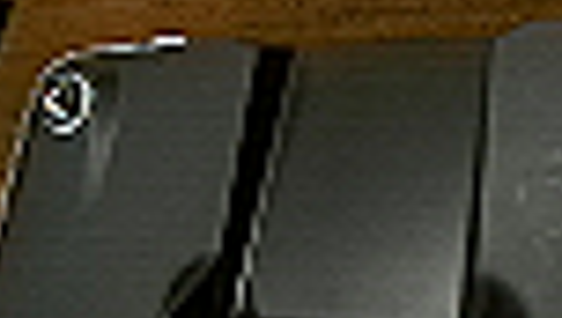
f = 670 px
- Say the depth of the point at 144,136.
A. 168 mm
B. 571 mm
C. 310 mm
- B
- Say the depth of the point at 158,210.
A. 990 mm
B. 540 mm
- B
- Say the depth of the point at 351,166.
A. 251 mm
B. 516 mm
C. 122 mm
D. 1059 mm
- B
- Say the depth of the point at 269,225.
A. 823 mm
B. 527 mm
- B
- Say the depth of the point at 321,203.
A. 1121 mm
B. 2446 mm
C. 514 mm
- C
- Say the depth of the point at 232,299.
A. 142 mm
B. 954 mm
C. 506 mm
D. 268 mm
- C
